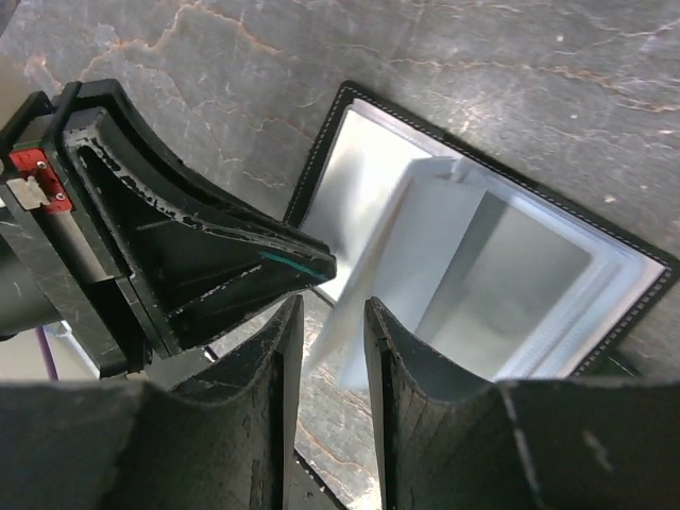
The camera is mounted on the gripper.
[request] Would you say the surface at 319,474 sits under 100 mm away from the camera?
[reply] No.
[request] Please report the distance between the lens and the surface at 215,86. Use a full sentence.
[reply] From the lens, the surface at 215,86 is about 241 mm away.
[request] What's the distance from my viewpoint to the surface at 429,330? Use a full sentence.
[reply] The surface at 429,330 lies at roughly 201 mm from the camera.
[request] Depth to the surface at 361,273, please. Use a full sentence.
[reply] The surface at 361,273 has a depth from the camera of 207 mm.
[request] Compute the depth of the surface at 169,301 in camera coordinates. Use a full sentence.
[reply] The surface at 169,301 has a depth from the camera of 167 mm.
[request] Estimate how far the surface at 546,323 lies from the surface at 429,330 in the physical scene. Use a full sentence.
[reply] Measured in 3D, the distance from the surface at 429,330 to the surface at 546,323 is 52 mm.
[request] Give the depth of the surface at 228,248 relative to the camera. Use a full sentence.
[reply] Looking through the camera, the surface at 228,248 is about 171 mm away.
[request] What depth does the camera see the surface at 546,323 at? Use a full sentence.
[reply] From where the picture was taken, the surface at 546,323 is about 172 mm away.
